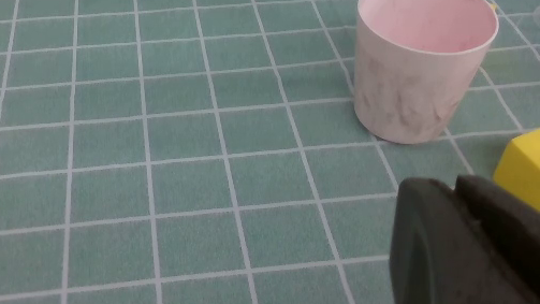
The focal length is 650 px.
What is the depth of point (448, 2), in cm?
41.3
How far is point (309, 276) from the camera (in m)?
0.349
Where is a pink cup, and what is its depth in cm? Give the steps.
Pixel: (422, 58)
Opposite edges: (356, 56), (481, 62)
Size in the image = √((481 − 356)² + (62 − 56)²) = 125 px
Real size ≈ 7.1 cm
Depth = focal length × real size / size in the image = 650 × 7.1 / 125 = 36.9 cm
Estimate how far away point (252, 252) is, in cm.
36.0
